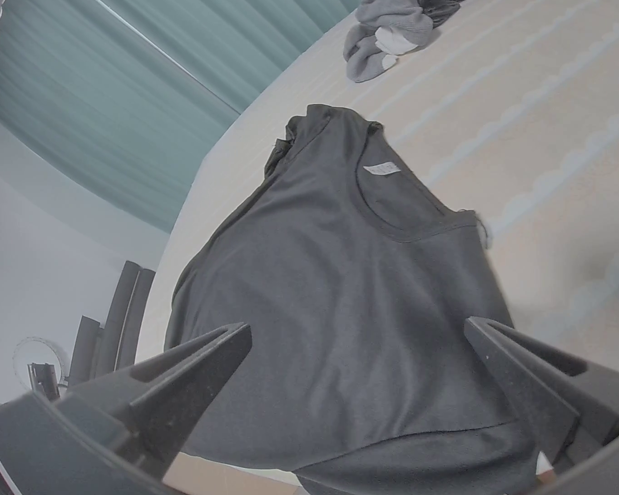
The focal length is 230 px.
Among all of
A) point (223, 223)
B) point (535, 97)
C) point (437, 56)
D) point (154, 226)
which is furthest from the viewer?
point (154, 226)

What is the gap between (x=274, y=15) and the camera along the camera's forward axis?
3.217ft

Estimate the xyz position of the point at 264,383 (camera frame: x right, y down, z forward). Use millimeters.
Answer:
(-50, 142, 235)

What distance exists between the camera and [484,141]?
6.03 inches

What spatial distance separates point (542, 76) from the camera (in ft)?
0.374

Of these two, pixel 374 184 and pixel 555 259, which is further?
pixel 374 184

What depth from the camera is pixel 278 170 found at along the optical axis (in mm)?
403

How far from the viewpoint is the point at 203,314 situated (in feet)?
1.323

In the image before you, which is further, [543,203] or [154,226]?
[154,226]

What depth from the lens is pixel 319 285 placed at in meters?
0.231

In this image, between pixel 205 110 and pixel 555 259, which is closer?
pixel 555 259

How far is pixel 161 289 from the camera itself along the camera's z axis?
2.566 ft

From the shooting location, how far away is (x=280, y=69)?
1.262 meters

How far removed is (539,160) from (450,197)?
0.078 m

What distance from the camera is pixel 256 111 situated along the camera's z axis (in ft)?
3.028

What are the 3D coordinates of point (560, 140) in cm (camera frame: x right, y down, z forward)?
(18.6, -7.3, 10.1)

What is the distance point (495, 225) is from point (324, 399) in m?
0.187

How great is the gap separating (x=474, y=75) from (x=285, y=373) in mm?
377

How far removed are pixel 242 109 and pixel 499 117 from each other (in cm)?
170.6

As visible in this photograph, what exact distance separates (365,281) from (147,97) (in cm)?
196.0

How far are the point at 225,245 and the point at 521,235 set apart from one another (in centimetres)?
44.7

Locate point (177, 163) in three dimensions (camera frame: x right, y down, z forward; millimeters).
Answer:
(-1128, -655, 1786)

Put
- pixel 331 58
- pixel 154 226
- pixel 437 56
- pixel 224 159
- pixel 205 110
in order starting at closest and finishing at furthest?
pixel 437 56 < pixel 331 58 < pixel 224 159 < pixel 205 110 < pixel 154 226
